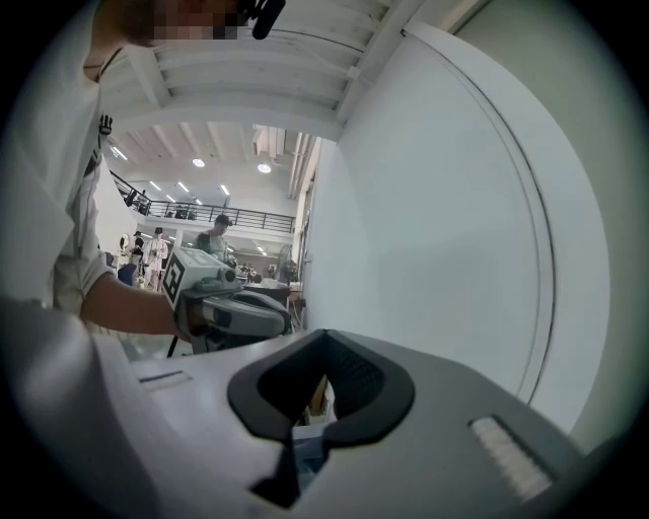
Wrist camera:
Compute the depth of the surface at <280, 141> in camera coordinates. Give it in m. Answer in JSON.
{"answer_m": 3.91}
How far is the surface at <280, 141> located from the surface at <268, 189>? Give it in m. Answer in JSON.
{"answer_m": 2.09}
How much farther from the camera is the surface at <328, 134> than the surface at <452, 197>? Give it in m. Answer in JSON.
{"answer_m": 0.96}
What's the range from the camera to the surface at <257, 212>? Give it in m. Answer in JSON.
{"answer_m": 5.68}
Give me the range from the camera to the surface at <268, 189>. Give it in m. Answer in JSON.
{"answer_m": 5.61}
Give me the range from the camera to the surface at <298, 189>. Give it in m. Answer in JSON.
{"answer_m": 5.50}
